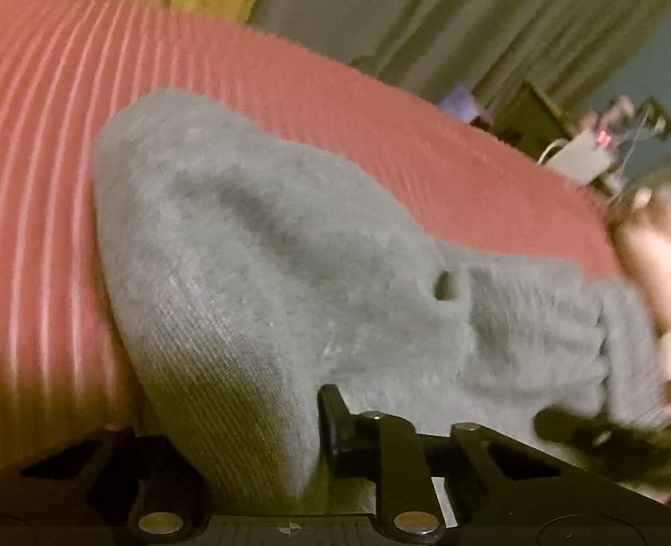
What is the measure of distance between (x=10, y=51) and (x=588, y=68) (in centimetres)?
166.6

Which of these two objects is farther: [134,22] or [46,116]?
[134,22]

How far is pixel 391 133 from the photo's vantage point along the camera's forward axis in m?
0.409

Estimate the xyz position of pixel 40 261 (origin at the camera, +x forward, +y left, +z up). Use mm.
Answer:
(157, 126, 6)

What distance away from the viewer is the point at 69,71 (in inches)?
9.08

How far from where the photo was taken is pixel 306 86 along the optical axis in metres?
0.374

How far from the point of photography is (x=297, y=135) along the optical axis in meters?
0.319

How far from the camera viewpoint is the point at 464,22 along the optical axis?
1.000 m

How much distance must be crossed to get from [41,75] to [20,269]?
0.155 metres

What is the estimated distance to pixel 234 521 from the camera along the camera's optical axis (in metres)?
0.061

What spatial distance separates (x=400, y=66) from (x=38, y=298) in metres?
1.146

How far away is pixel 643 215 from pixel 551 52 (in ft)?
2.870

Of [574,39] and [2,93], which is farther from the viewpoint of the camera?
[574,39]

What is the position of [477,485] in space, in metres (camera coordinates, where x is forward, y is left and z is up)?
(0.073, -0.028, -0.039)

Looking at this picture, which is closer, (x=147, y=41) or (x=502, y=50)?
(x=147, y=41)

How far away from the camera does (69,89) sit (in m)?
0.222

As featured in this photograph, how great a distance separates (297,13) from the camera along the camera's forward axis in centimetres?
85.8

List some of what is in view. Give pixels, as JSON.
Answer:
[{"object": "grey pants", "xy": [264, 258]}]
